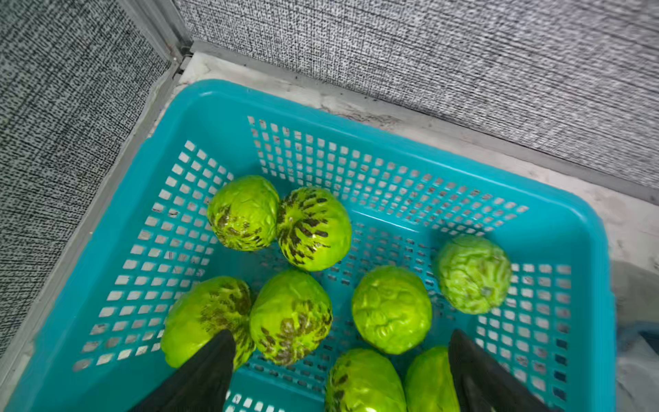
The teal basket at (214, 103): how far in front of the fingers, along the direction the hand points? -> Roughly 14.1 centimeters
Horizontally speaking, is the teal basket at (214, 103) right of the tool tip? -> No
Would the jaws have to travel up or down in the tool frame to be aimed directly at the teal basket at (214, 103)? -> Up
